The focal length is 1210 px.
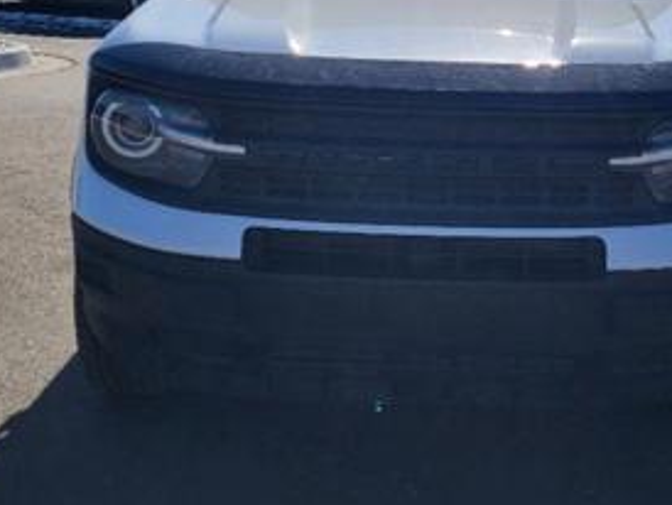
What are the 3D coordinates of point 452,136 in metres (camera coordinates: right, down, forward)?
(0.27, -0.27, 2.83)

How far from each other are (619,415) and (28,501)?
1.76 metres

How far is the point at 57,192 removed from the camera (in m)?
6.39

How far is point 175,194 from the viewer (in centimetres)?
298

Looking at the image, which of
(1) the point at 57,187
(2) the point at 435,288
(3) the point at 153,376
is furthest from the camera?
(1) the point at 57,187

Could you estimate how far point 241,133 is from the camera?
2919 mm

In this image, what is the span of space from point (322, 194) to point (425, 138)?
0.92 ft

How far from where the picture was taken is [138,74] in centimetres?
302

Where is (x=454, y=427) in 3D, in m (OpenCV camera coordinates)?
(0.36, 0.53, 3.71)

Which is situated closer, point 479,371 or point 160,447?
point 479,371

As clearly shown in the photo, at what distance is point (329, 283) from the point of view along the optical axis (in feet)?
9.21

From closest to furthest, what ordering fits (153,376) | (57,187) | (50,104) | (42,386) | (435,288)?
1. (435,288)
2. (153,376)
3. (42,386)
4. (57,187)
5. (50,104)

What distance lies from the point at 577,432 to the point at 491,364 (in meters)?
0.94

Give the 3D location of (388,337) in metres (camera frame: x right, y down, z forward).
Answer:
(0.12, 0.19, 2.83)

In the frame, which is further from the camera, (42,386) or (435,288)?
(42,386)

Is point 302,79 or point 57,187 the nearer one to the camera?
point 302,79

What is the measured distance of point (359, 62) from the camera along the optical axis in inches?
115

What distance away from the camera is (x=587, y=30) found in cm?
333

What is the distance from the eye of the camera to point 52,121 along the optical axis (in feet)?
27.0

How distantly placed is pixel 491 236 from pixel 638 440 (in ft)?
3.82

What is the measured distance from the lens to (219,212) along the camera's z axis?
9.55 feet

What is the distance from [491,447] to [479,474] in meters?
0.17

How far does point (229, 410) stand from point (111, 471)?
48cm
